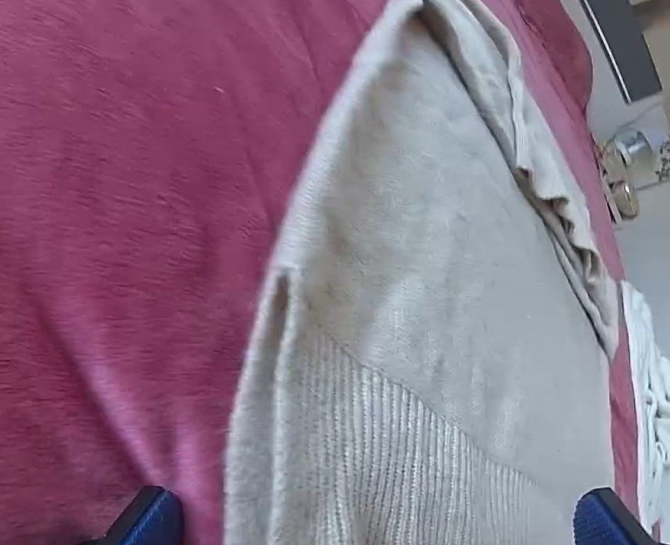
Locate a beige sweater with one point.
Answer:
(428, 301)

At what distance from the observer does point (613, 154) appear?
190.0 centimetres

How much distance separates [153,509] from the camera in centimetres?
8.8

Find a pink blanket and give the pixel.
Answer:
[20,151]

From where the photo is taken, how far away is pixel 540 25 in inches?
52.17

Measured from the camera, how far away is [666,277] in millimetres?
1774

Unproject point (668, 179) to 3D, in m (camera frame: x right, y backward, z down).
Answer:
(1.650, -1.984, -0.532)

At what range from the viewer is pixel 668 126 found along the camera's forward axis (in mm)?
1878

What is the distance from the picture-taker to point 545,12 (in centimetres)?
133.4

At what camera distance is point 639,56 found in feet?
5.342

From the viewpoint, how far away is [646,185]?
6.730 feet
